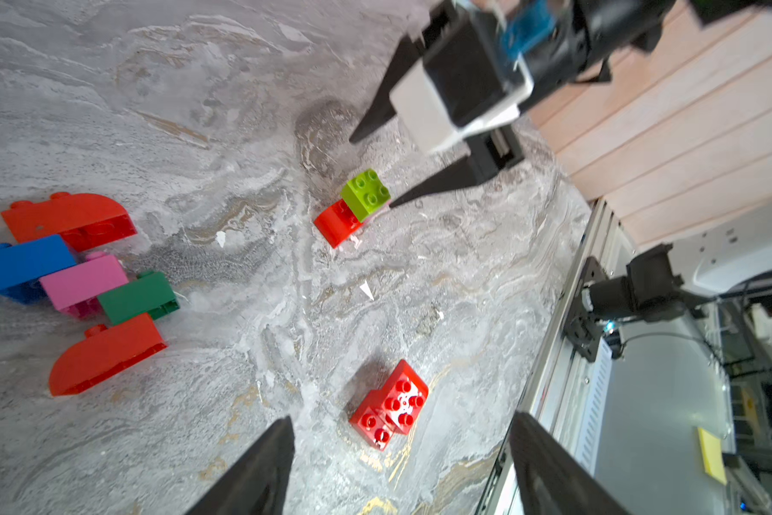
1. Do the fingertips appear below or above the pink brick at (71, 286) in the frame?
below
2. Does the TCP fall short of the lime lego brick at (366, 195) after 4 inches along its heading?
yep
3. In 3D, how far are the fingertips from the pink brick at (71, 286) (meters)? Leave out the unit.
0.197
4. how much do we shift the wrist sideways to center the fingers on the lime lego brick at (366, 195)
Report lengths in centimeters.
left 3.2
